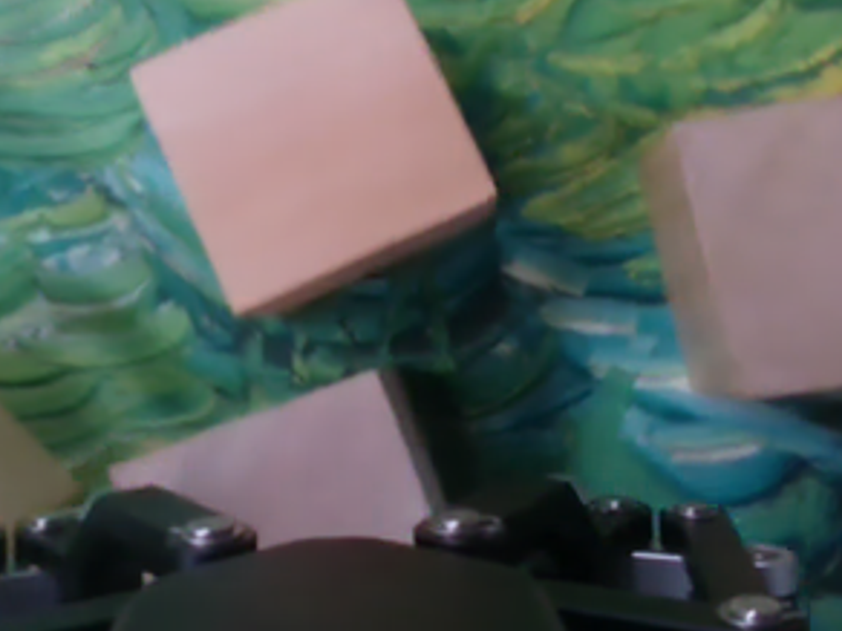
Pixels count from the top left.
Width-wise, the block at (301,108) comes in at 59 mm.
